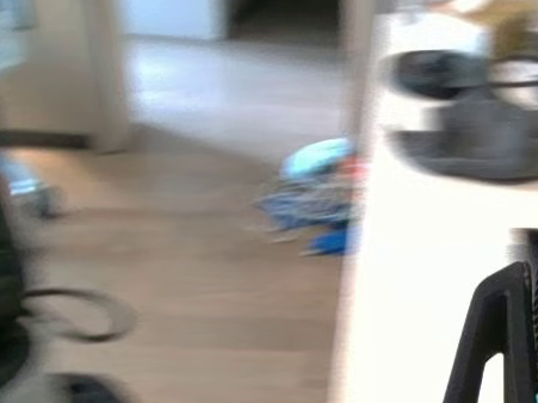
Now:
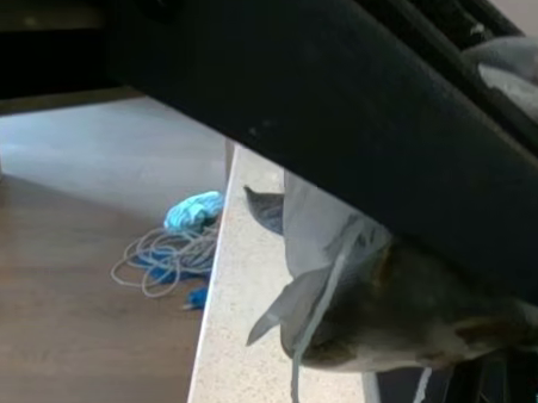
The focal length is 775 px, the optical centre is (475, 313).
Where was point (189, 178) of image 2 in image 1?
[309, 127]
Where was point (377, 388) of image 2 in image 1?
hidden
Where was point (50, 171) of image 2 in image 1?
[181, 119]
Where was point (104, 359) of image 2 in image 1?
[233, 301]
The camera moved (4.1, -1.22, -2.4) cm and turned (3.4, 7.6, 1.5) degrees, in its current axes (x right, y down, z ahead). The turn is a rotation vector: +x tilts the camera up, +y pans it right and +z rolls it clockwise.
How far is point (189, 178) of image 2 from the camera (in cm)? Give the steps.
Same point in image 1: (309, 127)
Lens distortion: small
Corrected for the turn = (309, 127) rotated by (-3.4, -7.6, -1.5) degrees = (196, 175)
Disparity in x = 196 - 189 = 7 px, too small to triangulate
Depth ≈ 286.3 cm
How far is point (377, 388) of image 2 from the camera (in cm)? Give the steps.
Same point in image 1: hidden, so can't triangulate
Depth ≈ 58.3 cm
